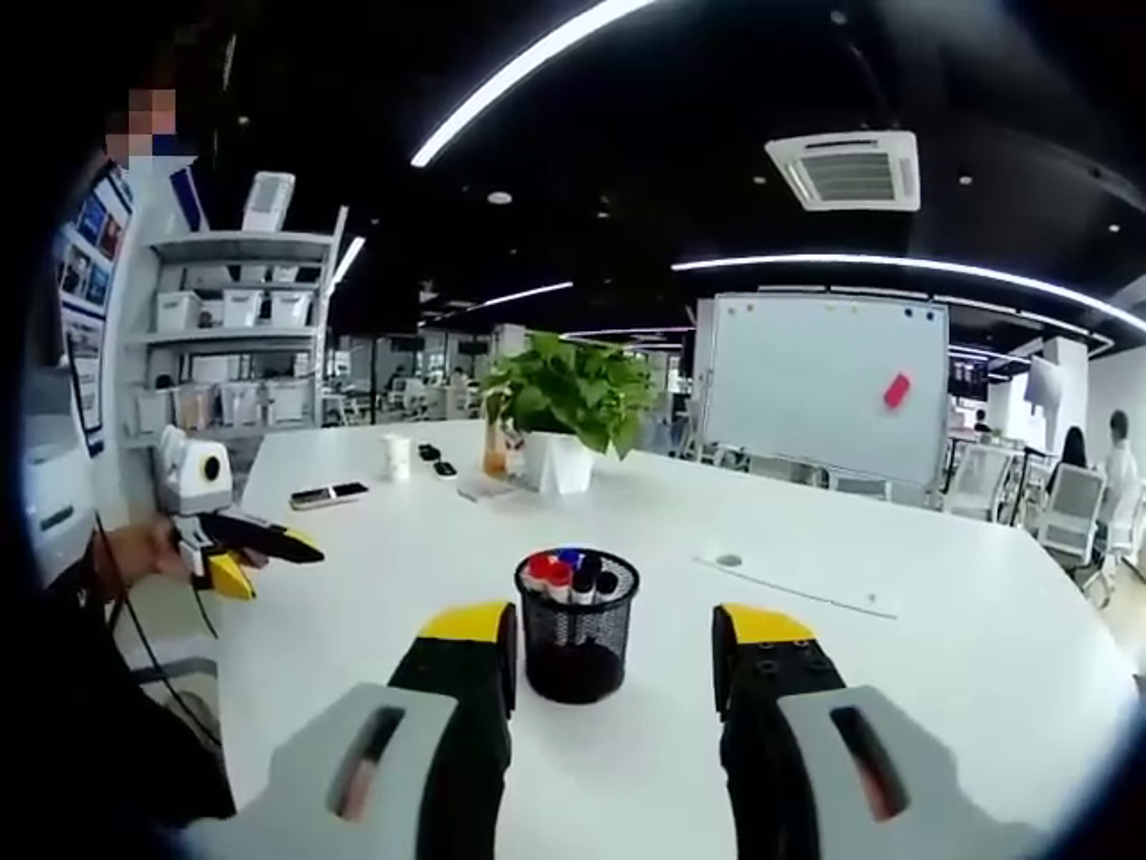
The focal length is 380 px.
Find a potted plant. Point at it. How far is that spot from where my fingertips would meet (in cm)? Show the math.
Where the fingertips would meet: at (630, 594), depth: about 12.8 cm
Potted plant: at (575, 398), depth: about 69.2 cm
Ahead = object depth - fingertip depth = 69.2 - 12.8 = 56.4 cm
Right of the fingertips: about -5.5 cm
Down from the fingertips: about -13.2 cm
Distance = sqrt(ahead^2 + right^2 + down^2) = sqrt(56.4^2 + (-5.5)^2 + (-13.2)^2) = 58.2 cm
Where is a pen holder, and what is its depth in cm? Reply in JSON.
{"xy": [575, 644], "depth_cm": 22.7}
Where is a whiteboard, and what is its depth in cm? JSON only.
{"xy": [806, 366], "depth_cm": 114.0}
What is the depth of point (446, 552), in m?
0.472
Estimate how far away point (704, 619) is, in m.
0.360
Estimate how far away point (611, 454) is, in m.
1.304
